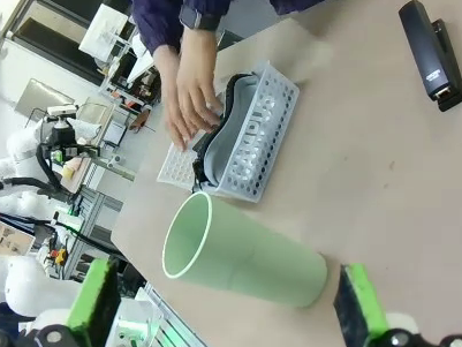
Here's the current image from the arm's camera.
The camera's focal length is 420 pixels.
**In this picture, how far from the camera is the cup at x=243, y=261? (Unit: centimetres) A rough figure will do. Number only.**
37

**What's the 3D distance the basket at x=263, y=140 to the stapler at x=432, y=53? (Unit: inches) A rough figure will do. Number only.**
12

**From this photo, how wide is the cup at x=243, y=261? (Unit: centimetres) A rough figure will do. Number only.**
7

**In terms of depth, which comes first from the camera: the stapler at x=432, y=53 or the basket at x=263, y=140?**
stapler

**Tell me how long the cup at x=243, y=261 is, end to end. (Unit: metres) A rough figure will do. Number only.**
0.17

